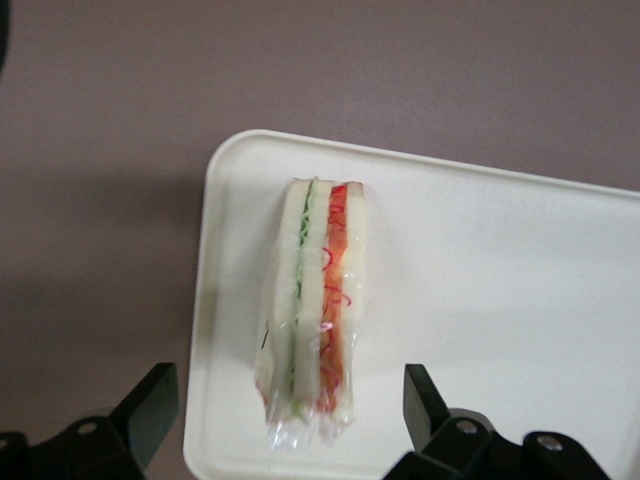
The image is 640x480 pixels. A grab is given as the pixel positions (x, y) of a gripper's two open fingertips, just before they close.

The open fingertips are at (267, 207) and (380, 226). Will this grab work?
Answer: No

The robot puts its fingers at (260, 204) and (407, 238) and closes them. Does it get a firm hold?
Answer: No

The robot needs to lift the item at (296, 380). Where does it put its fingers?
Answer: [[247, 315], [367, 333]]

